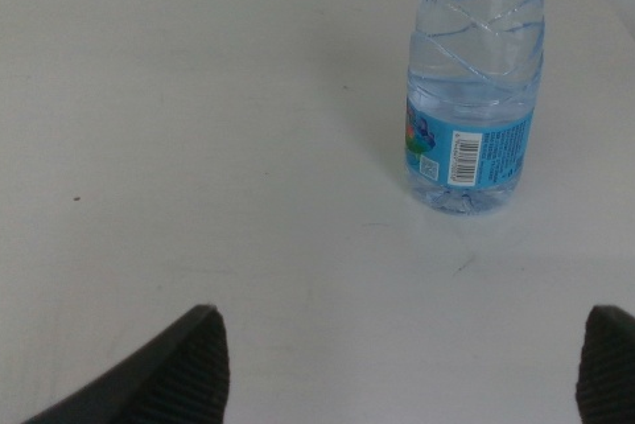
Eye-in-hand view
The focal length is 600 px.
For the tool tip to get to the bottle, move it 4 cm right, 4 cm up and 16 cm forward.
